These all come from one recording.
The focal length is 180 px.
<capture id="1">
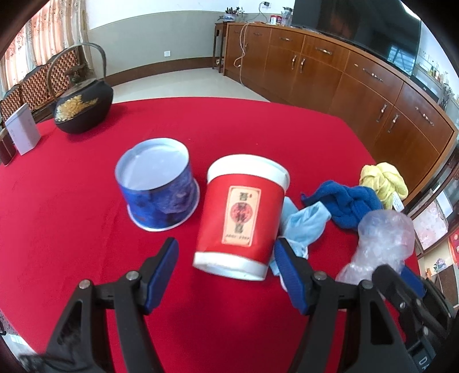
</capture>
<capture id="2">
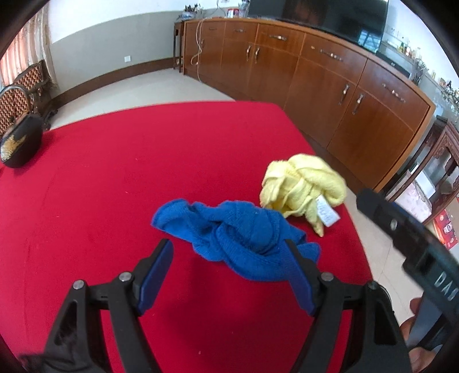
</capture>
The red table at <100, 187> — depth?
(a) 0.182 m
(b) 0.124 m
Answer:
a
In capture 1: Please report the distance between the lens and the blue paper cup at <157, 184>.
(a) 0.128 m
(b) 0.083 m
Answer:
a
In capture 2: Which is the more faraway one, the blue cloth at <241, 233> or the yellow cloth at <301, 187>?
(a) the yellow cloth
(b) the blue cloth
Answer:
a
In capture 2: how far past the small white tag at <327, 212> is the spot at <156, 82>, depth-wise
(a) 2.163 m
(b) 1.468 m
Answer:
b
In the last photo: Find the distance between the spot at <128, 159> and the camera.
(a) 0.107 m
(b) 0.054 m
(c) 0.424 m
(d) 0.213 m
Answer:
d
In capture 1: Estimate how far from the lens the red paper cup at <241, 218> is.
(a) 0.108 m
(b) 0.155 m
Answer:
a
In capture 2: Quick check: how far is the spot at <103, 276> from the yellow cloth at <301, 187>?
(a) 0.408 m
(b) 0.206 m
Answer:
b
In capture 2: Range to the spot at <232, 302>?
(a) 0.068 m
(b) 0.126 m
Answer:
b
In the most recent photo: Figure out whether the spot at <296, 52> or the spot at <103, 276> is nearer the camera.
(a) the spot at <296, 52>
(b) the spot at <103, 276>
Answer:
b
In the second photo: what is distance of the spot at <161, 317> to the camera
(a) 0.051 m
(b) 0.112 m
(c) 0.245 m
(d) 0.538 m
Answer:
b
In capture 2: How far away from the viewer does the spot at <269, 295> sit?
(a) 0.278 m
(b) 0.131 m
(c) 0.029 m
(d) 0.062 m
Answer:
b
